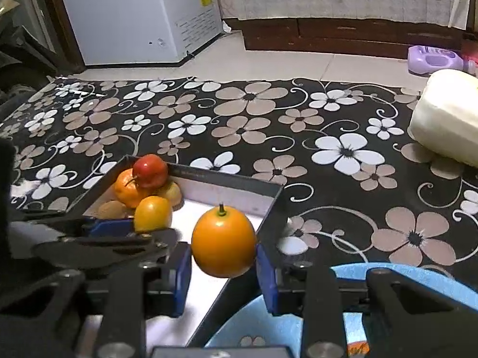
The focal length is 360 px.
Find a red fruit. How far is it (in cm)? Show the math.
Pixel: (150, 169)
Edges: (133, 172), (167, 172)
Span in the image = 167 - 133 = 34 px
Physical span ≈ 3.2 cm
Depth = focal length * physical span / span in the image = 360 * 3.2 / 34 = 33.9 cm
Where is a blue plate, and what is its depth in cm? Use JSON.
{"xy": [252, 328], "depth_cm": 20.3}
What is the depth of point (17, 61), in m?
1.262
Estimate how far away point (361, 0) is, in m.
1.437
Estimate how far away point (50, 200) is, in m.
0.396
